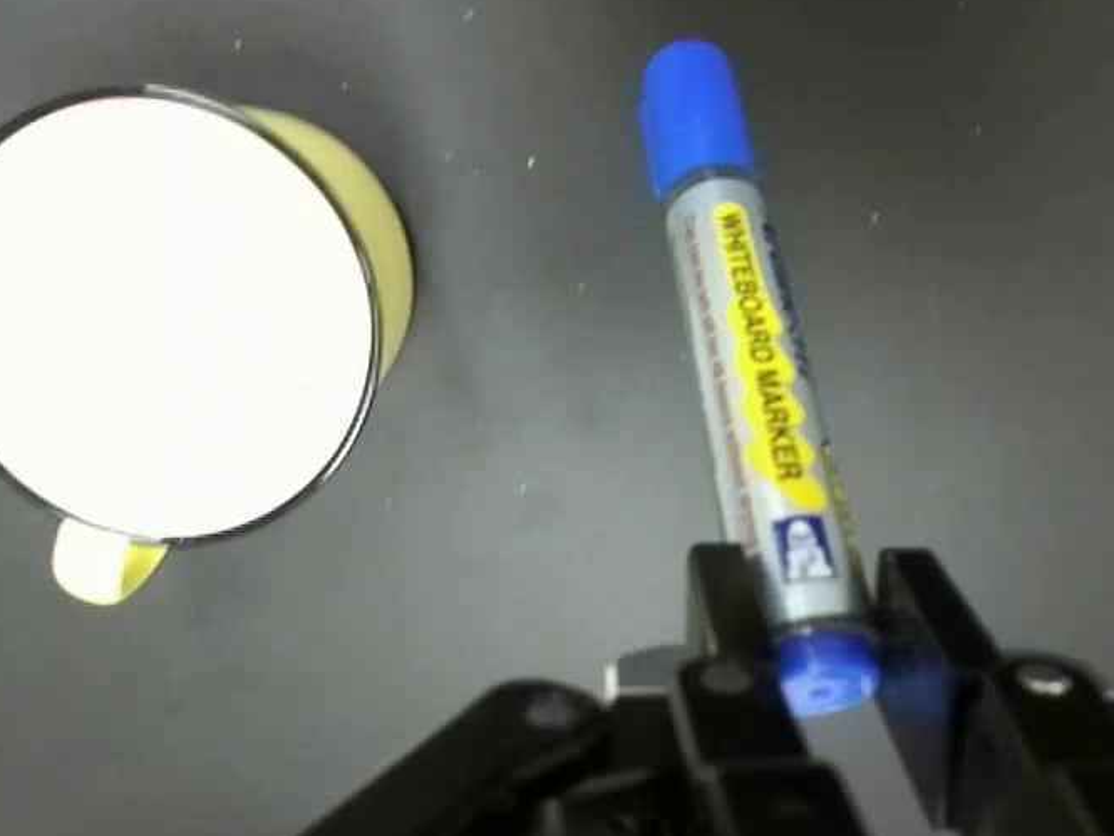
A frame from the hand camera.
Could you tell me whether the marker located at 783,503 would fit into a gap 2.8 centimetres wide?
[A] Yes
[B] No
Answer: A
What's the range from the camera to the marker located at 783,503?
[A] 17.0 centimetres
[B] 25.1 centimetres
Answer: A
